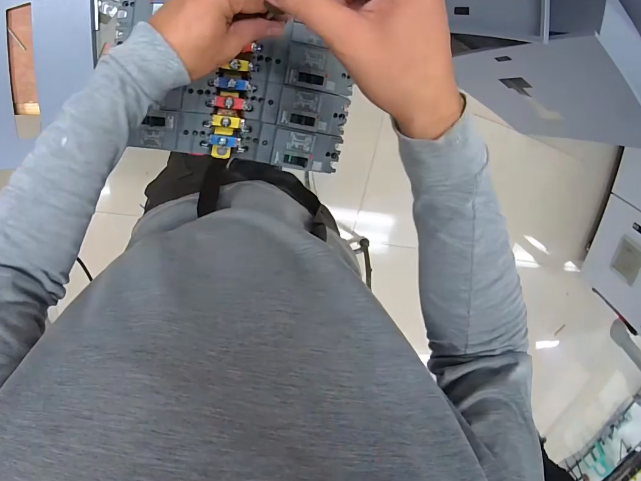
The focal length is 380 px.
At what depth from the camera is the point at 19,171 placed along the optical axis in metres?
0.212

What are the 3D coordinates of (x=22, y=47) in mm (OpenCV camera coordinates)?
(-431, -299, 376)

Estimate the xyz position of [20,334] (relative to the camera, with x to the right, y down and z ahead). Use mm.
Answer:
(-191, 65, 181)

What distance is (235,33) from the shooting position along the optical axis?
0.843 ft

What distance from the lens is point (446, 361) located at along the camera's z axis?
0.965ft

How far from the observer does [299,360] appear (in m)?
0.221

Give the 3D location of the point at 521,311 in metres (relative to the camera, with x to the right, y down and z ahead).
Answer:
(0.168, 0.057, 0.274)

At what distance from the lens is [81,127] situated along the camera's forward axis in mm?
216

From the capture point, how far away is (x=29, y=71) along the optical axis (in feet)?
1.305

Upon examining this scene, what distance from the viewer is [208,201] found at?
42.4 cm

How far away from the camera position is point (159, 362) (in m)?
0.176

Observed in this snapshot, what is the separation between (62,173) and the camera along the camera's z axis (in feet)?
0.719

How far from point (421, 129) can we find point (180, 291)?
0.609 feet

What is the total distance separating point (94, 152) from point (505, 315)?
0.336 meters

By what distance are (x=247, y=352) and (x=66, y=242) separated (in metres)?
0.169
